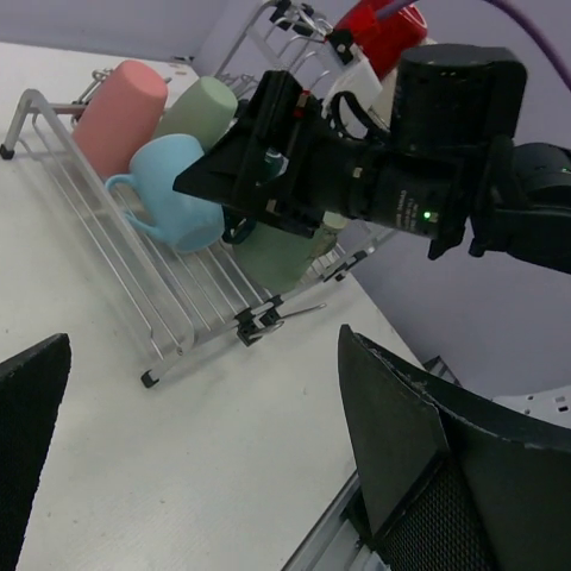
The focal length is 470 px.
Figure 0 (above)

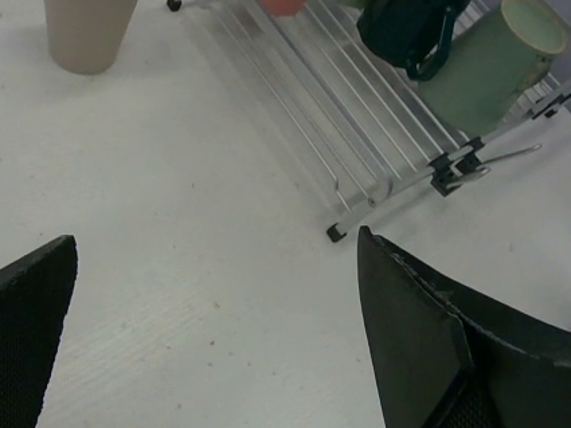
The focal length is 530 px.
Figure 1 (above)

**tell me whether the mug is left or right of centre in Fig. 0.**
left

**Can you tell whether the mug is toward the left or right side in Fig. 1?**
right

